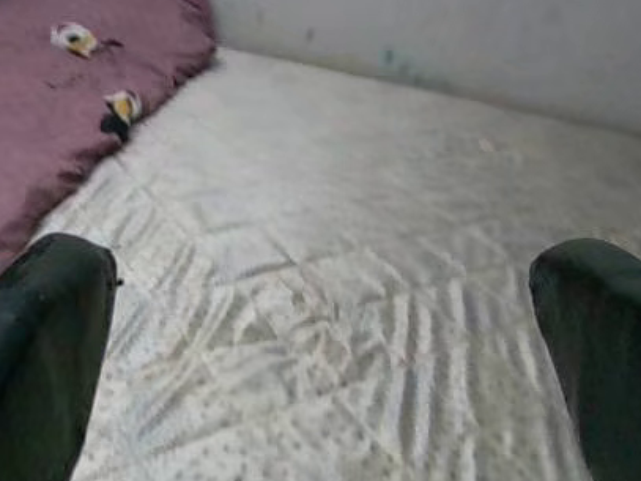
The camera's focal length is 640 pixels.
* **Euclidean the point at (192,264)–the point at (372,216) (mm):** 279
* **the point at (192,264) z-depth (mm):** 728
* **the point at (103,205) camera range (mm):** 796
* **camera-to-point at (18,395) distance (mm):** 64
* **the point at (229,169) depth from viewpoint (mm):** 936
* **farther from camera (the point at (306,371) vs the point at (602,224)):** point at (602,224)
